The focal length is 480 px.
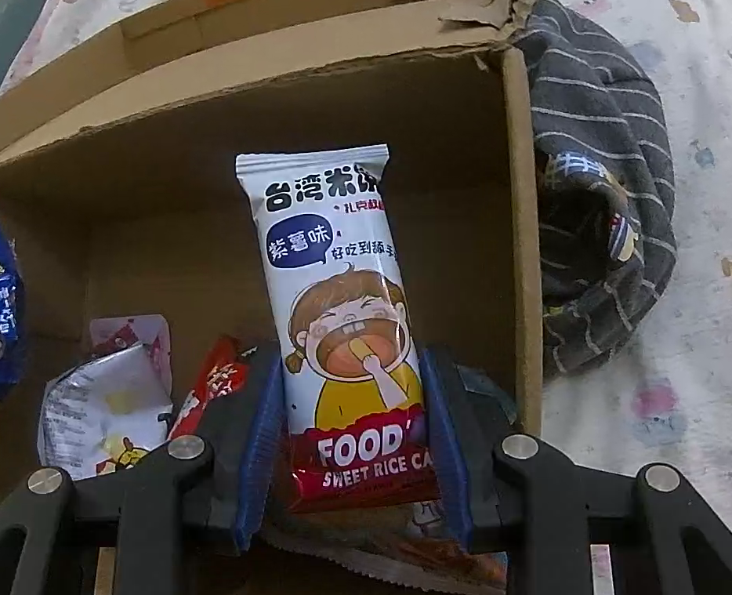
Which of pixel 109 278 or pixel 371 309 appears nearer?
pixel 371 309

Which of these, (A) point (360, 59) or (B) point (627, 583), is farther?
(A) point (360, 59)

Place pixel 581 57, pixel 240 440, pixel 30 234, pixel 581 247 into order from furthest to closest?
pixel 30 234 → pixel 581 57 → pixel 581 247 → pixel 240 440

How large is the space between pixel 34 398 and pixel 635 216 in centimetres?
32.7

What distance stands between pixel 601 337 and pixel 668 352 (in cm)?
4.2

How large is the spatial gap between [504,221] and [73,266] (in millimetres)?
262

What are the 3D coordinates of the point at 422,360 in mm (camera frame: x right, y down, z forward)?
(13, 15, 114)

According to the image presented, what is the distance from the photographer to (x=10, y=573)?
50mm

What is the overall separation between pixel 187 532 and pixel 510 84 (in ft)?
0.382

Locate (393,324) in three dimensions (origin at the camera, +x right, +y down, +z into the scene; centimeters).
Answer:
(0.6, 0.6, 11.3)

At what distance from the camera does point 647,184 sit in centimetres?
16.1

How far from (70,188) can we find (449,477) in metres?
0.228

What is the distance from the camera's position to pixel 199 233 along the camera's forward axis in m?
0.254

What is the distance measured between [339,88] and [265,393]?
0.087 m

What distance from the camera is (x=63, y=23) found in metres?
0.370

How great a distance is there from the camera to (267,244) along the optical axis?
118 millimetres

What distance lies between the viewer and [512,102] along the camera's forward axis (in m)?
0.107

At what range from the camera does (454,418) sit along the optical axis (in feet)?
0.302

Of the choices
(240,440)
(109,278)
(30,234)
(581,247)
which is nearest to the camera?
(240,440)

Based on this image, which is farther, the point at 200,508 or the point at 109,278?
the point at 109,278

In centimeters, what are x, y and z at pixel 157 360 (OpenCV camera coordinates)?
(-11.6, 3.8, 25.3)

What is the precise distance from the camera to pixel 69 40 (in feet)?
1.249

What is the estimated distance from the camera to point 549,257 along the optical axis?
18.3 cm
